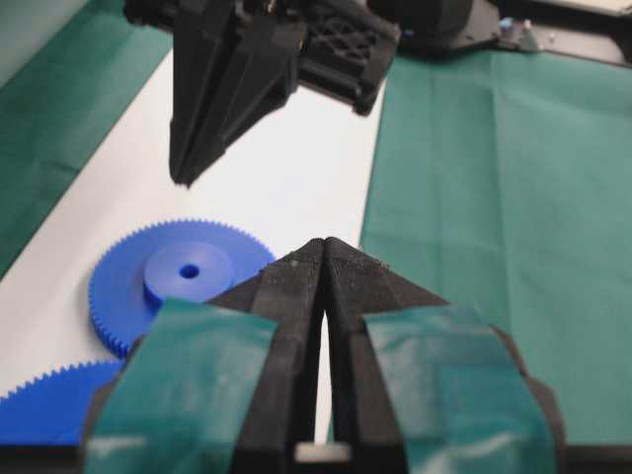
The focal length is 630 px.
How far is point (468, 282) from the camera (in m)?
0.438
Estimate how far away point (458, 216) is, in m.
0.491
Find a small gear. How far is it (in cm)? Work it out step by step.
Location: (192, 261)
Edge pixels: (91, 318), (234, 228)
Span in pixels = sqrt((234 - 91)**2 + (318 - 228)**2) = 169 px
Actual span ~ 11.0 cm
Distance = focal length * actual span / span in pixels = 630 * 11.0 / 169 = 41.0 cm
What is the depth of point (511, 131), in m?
0.599
